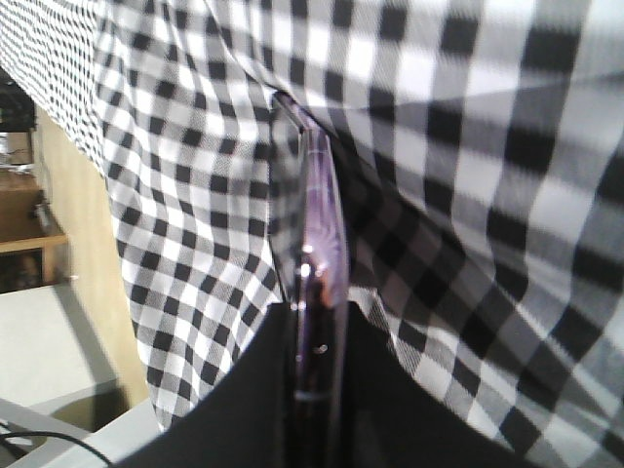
### please estimate depth for the phone at (x=318, y=244)
Measure in inches. Just the number.
4.0

### Estimate the camera's range to the surface at (x=196, y=325). Measure in inches. Just the number.
10.8

### The surface at (x=487, y=278) and the surface at (x=424, y=383): which one is nearer to the camera?
surface at (x=487, y=278)

### Between the surface at (x=201, y=181) and the surface at (x=42, y=453), how much farther out is the latter? Measure in inches. Just the number.
10.3

### depth from camera for the surface at (x=474, y=287)
Measure in inches. Just the number.
5.4

### does the surface at (x=467, y=300) exceed 14 in in distance from the camera
Write 1 for yes and 0 for no.
0

